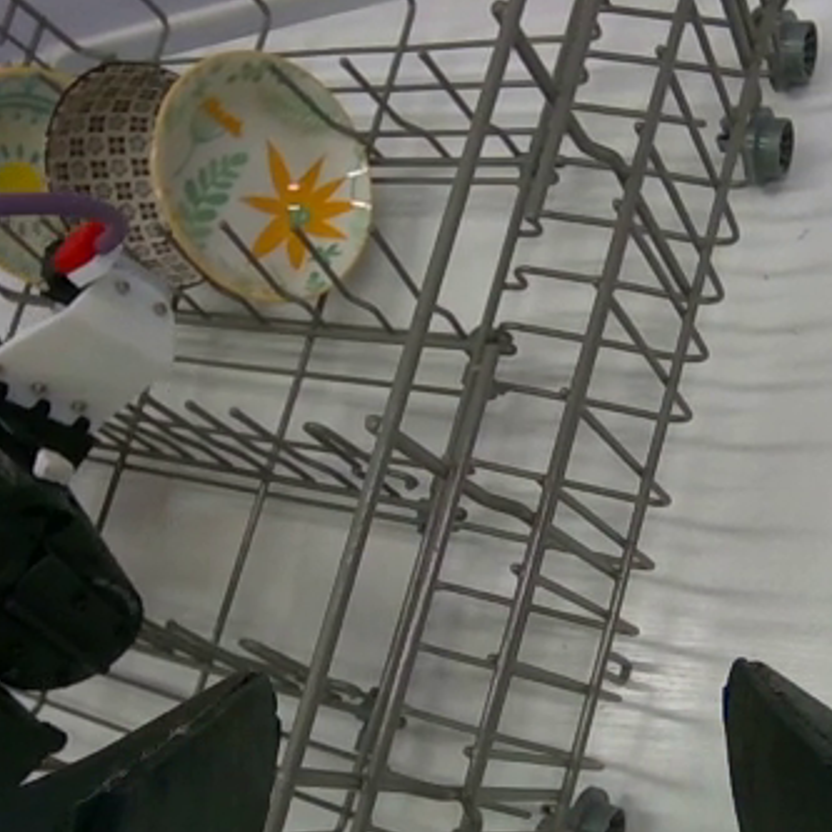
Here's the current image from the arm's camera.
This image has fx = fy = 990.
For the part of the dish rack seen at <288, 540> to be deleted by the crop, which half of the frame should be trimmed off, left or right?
Left.
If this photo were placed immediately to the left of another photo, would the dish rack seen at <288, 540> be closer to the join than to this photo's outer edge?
No.
